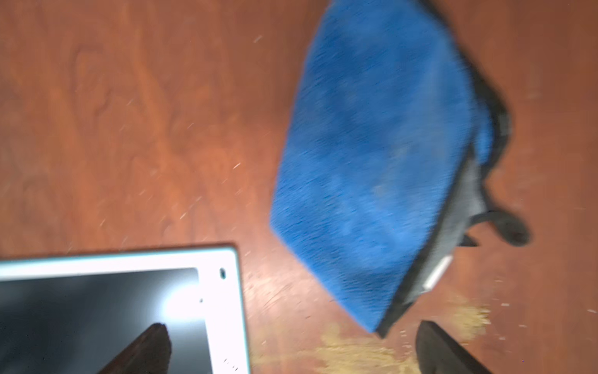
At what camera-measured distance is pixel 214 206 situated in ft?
0.629

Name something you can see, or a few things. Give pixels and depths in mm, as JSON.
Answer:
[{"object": "blue cloth", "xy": [373, 156], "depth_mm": 150}, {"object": "table", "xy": [97, 103], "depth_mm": 180}]

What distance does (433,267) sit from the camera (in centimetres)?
15.8

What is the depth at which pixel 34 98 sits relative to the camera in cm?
17.9

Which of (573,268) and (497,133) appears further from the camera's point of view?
(573,268)

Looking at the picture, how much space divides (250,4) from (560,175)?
246 mm

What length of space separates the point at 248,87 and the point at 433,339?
0.165 m

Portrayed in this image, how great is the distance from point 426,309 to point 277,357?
0.124 m

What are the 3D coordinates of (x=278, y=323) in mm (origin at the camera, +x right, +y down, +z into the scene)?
(-17, 102, 207)

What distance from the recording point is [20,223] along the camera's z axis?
0.631ft

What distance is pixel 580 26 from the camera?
176 millimetres

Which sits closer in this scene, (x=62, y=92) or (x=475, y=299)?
(x=62, y=92)

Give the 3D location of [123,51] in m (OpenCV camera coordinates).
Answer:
(-0.118, -0.085, 0.175)

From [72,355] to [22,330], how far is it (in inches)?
1.68

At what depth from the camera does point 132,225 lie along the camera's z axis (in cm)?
19.3

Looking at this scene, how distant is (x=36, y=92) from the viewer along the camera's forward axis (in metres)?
0.178

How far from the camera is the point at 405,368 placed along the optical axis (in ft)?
0.701

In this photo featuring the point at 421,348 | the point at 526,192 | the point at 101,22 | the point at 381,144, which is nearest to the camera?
the point at 421,348
